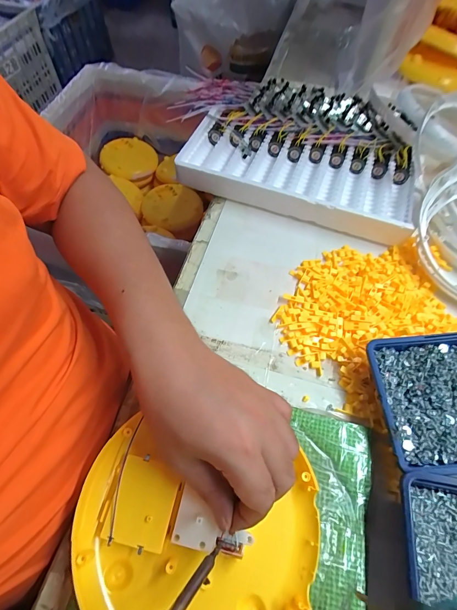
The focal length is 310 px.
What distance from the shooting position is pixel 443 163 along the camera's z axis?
1.608 feet

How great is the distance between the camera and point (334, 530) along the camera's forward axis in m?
0.26

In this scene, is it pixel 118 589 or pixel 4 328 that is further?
pixel 118 589

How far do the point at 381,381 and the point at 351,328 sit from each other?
71 mm

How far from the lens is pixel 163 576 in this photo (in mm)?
231

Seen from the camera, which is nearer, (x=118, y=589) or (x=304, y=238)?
(x=118, y=589)

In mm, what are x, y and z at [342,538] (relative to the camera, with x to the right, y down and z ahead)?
(94, 192, 254)

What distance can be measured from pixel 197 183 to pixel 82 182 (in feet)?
0.66

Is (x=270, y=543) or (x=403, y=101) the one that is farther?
(x=403, y=101)

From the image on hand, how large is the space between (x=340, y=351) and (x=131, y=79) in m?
1.01

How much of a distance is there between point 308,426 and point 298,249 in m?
0.23

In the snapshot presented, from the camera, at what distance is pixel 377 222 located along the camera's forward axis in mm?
399

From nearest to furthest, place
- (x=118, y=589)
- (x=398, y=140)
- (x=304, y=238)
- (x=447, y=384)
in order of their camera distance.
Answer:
1. (x=118, y=589)
2. (x=447, y=384)
3. (x=304, y=238)
4. (x=398, y=140)

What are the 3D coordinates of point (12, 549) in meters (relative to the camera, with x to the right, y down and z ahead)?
(-0.157, 0.178, 0.225)

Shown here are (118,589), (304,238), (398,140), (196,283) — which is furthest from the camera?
(398,140)

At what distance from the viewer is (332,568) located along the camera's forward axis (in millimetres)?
245

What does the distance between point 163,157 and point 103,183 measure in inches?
35.14

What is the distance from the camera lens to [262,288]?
392 mm

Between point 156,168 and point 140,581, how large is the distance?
110.6cm

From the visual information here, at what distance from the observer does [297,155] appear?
0.49 metres

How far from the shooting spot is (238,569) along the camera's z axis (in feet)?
0.79

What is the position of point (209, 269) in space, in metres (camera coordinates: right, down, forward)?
(-0.025, -0.046, 0.403)

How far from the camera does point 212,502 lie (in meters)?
0.21
